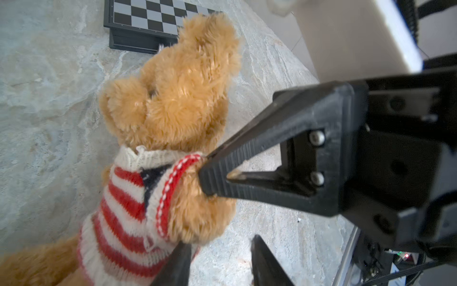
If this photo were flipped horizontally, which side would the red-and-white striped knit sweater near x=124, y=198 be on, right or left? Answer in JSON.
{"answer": "right"}
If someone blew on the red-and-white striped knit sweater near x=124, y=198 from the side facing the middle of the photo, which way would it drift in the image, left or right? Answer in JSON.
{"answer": "left"}
